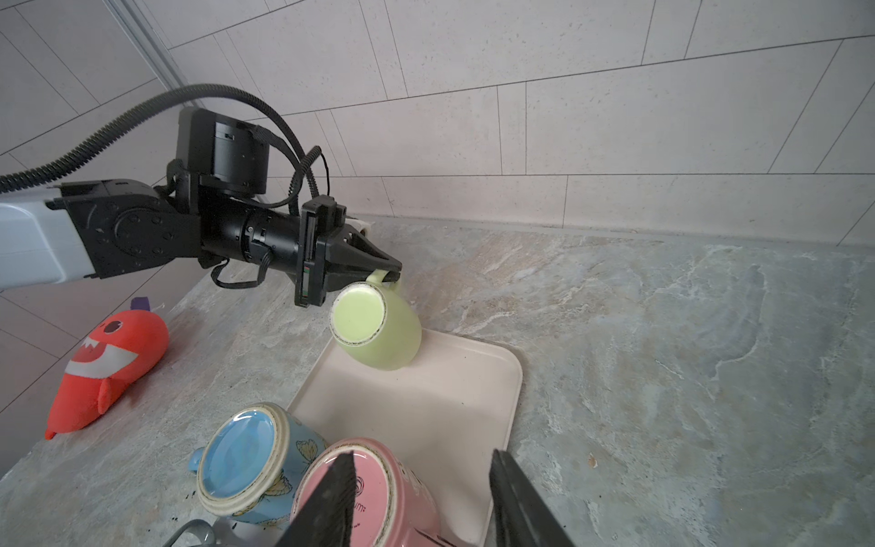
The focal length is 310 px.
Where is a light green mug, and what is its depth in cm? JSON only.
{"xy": [378, 326], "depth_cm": 30.1}
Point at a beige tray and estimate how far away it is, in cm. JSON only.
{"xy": [426, 416], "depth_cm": 36.0}
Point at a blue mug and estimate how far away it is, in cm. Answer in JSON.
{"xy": [242, 455], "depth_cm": 26.1}
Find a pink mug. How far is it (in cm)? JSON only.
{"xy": [402, 483], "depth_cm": 22.5}
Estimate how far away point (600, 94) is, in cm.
37.3
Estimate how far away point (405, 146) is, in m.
0.526
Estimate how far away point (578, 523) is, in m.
0.266
